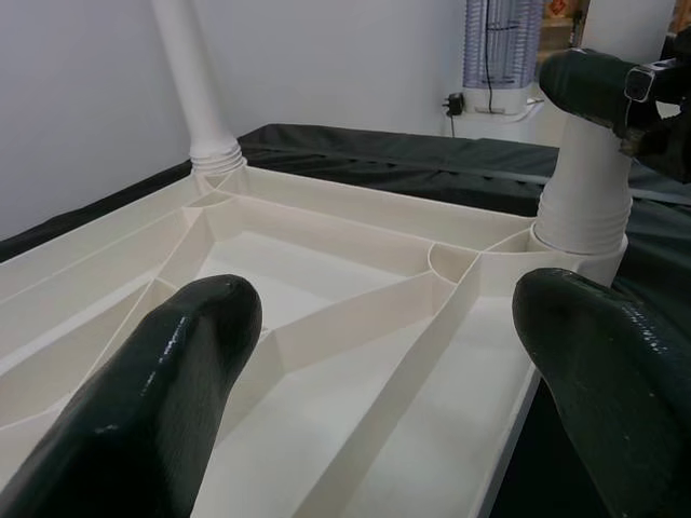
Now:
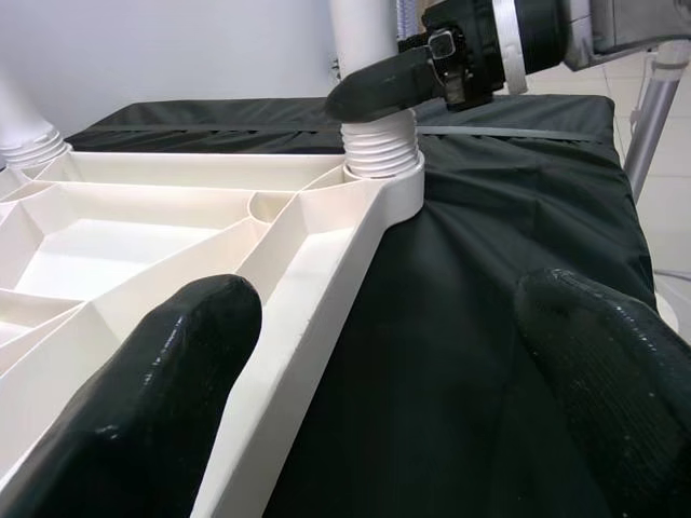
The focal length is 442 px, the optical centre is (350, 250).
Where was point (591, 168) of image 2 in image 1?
out of view
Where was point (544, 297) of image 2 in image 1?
on the gripper
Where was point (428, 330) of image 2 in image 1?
hidden
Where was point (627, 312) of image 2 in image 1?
on the gripper
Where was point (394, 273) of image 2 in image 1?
hidden
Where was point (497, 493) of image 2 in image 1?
out of view
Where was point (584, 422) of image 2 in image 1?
on the gripper
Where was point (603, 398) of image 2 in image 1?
on the gripper
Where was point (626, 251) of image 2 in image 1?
out of view
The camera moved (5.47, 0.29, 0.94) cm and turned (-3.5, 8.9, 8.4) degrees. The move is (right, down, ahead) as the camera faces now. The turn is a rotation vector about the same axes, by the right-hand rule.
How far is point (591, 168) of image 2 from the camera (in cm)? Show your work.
In image 1: out of view, so can't triangulate
Depth by eye ~ 29.9 cm
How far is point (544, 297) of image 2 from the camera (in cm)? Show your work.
In image 1: it moves with the camera, so can't triangulate
Depth by eye ~ 8.4 cm
